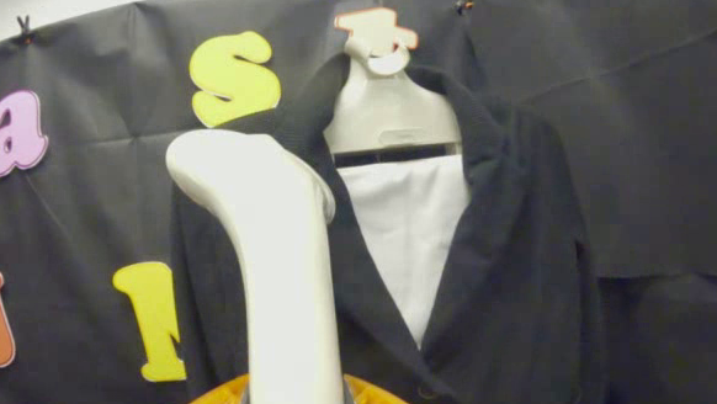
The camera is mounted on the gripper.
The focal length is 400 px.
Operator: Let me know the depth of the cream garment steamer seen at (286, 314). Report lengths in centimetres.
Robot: 11.7 centimetres
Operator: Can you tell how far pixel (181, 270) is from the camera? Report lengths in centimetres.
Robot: 31.5 centimetres
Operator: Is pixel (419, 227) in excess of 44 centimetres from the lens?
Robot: No
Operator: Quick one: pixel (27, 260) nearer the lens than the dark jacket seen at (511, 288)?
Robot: No
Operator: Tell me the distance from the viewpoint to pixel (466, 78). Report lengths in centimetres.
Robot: 91.4 centimetres
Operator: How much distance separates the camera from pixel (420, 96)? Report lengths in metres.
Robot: 0.376 metres
